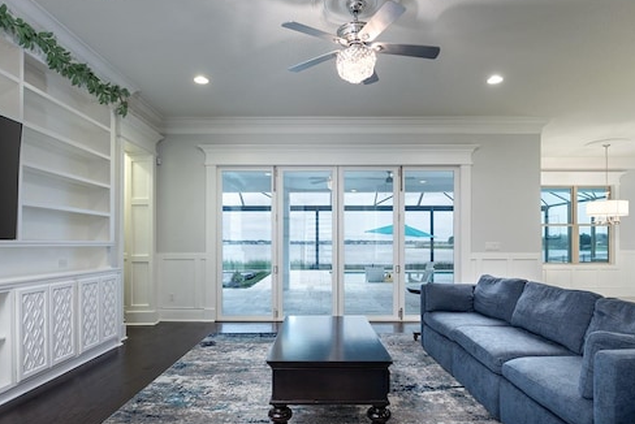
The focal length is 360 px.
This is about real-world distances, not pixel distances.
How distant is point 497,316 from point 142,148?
4693 mm

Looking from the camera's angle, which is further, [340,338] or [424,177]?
[424,177]

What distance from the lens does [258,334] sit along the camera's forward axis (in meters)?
4.38

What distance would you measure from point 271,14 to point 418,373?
10.5 feet

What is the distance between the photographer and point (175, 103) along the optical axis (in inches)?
190

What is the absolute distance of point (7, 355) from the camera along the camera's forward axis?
2609 millimetres

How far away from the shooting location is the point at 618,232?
25.1 feet

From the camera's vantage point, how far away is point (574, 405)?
1.60 metres

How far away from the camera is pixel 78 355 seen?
3.33 metres

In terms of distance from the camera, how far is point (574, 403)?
63.1 inches

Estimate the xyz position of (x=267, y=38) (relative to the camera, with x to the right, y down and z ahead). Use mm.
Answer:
(-438, -1509, 3313)

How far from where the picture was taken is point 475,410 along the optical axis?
240 cm

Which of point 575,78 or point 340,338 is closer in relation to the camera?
point 340,338

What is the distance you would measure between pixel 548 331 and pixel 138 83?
15.4 feet

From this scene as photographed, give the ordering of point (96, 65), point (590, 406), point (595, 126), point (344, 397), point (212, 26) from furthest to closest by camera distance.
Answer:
point (595, 126), point (96, 65), point (212, 26), point (344, 397), point (590, 406)

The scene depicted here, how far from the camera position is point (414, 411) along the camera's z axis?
7.76ft

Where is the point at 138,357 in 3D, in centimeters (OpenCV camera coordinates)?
(-183, 149, 363)

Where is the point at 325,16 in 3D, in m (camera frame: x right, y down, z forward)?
(0.07, -1.50, 2.94)

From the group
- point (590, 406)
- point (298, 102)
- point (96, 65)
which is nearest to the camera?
point (590, 406)

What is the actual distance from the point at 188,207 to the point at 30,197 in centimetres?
223

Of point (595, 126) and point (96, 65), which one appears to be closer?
point (96, 65)

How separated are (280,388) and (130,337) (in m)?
3.20

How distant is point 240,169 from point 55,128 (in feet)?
7.61
